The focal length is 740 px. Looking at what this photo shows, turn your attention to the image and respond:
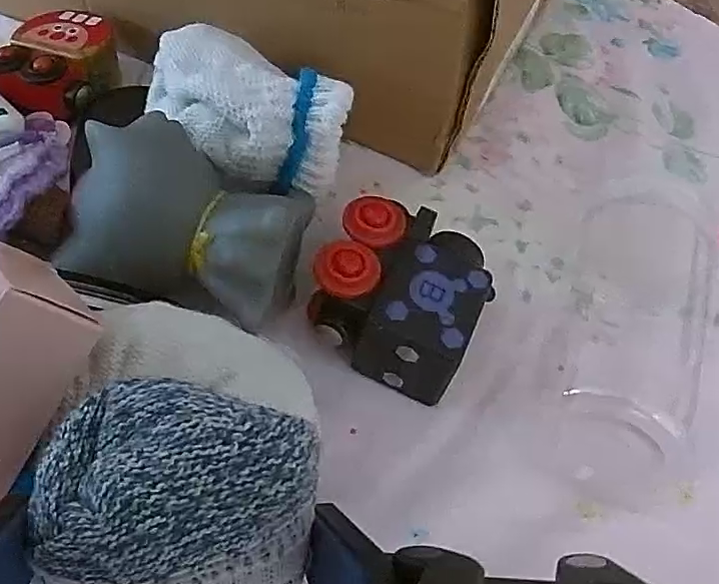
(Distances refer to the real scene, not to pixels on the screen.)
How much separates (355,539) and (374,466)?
94mm

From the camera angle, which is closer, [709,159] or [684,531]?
[684,531]

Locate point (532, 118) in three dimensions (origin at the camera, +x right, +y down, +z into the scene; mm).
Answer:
(76, -73, 310)

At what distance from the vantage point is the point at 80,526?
11.2cm

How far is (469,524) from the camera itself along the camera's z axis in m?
0.199

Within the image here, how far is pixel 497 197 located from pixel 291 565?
186 millimetres

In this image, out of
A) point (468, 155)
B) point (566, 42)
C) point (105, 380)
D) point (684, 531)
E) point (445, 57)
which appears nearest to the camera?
point (105, 380)

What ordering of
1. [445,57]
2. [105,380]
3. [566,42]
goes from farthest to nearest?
[566,42]
[445,57]
[105,380]

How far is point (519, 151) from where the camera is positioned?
0.967 feet

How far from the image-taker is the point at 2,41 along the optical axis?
1.033 feet

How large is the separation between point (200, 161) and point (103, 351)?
0.068m

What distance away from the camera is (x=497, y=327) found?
24.1cm

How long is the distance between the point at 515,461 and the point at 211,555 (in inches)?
4.80

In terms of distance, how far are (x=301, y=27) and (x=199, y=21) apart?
4.7 centimetres

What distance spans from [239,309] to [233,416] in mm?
78

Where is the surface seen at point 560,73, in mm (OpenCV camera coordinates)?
(98, -101, 333)

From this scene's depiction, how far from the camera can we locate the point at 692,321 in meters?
0.254

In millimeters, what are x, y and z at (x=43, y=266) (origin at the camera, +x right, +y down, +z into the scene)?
(-78, -7, 174)

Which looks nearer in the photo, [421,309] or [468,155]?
[421,309]

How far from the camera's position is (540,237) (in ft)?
0.878

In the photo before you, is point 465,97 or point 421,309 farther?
point 465,97

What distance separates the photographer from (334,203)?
26.6cm

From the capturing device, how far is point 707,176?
303mm
